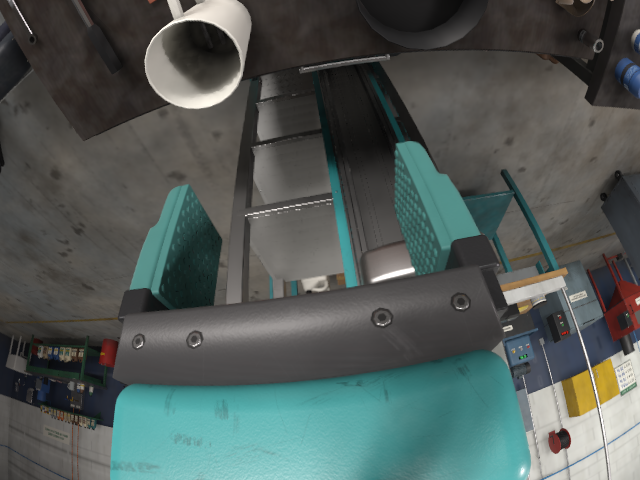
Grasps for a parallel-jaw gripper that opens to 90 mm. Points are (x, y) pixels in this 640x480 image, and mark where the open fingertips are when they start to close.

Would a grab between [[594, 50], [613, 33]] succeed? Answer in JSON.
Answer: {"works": false, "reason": "misses"}

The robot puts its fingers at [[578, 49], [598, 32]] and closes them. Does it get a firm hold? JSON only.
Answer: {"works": true}

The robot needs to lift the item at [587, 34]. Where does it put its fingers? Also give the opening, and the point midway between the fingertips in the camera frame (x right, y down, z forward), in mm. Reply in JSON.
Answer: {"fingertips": [[583, 48], [593, 28]], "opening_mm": 51, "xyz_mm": [503, -378, 329]}

